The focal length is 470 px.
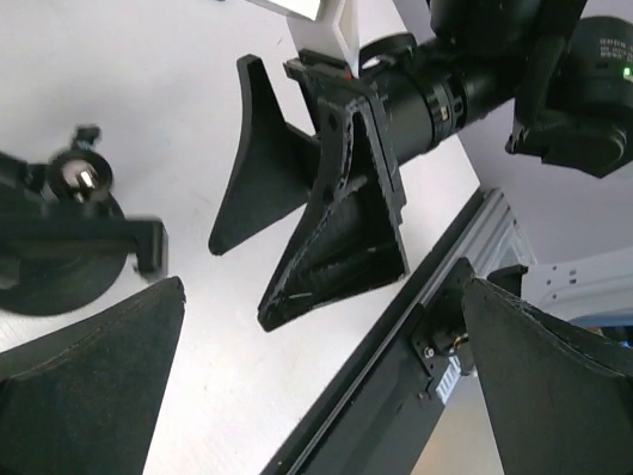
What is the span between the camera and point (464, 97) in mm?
248

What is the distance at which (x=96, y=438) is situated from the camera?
0.10 metres

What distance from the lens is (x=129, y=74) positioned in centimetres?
42.0

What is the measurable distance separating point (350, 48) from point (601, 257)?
1.302 feet

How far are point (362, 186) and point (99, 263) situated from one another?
246 mm

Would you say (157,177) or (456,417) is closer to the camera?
(157,177)

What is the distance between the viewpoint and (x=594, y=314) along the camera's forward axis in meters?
0.48

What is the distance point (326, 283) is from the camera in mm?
239

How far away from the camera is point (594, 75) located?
0.773 feet

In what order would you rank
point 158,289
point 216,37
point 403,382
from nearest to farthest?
point 158,289 → point 216,37 → point 403,382

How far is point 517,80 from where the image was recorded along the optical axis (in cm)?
25.9

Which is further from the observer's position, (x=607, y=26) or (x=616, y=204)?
(x=616, y=204)

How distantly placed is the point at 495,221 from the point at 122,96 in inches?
25.50

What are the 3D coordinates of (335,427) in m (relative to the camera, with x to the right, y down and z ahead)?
(0.020, 0.205, 0.505)

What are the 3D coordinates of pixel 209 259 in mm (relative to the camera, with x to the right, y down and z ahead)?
(-100, 21, 441)

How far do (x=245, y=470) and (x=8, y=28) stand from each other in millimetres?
418

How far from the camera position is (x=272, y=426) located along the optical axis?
45.6 cm

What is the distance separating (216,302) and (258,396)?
0.10 meters

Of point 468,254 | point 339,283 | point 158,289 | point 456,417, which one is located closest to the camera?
point 158,289

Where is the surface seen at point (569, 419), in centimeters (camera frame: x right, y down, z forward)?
(4.6, 3.3, 8.4)

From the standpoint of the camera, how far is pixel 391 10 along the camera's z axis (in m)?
0.72

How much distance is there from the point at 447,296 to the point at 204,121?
40.7 cm

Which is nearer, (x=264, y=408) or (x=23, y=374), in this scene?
(x=23, y=374)
